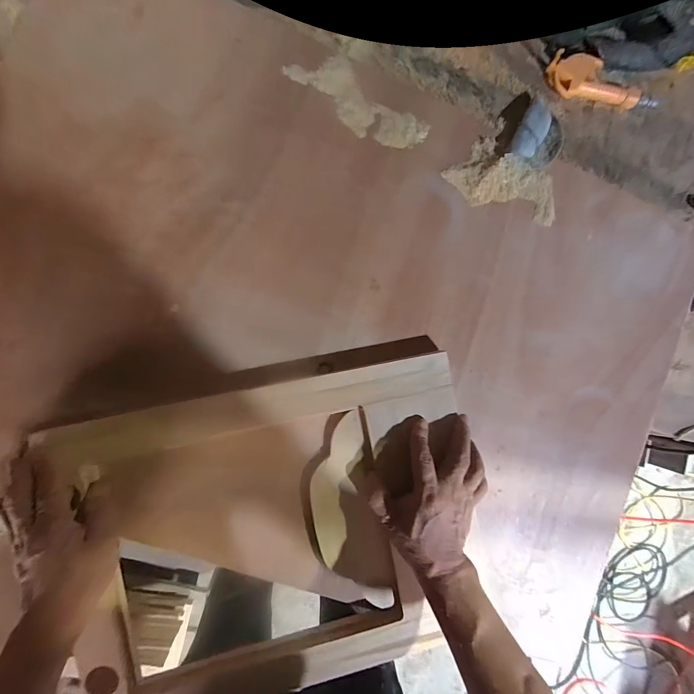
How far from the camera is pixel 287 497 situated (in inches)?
15.15

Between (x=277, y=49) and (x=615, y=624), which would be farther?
(x=615, y=624)

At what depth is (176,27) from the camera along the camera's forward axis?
0.37 m

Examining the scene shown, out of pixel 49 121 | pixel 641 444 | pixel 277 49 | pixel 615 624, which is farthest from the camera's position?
pixel 615 624

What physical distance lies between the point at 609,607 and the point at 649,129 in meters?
1.83

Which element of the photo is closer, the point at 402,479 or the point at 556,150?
the point at 402,479

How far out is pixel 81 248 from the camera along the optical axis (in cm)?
36.0

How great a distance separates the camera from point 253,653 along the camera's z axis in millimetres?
376

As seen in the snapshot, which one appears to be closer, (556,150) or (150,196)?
(150,196)

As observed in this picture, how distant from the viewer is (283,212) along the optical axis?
381 millimetres

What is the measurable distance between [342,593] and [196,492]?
0.22 metres

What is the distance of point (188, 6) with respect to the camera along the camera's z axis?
0.37m

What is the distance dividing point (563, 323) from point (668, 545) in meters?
1.75

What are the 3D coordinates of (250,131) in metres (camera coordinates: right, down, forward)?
(-0.115, -0.259, 0.379)

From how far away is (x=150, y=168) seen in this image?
36.8 cm

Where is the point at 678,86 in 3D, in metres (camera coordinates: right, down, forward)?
(0.479, -0.378, 0.457)

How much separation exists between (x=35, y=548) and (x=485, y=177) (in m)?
0.64

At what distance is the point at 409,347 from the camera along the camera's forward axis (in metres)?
0.41

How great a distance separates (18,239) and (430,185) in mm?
481

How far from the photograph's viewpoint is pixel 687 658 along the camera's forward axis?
4.457 ft

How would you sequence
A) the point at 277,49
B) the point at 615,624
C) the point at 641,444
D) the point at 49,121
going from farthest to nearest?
the point at 615,624 → the point at 641,444 → the point at 277,49 → the point at 49,121

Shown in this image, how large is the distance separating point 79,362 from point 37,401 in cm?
5.8

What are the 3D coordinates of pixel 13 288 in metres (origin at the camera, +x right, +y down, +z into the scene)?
(-0.370, -0.065, 0.350)
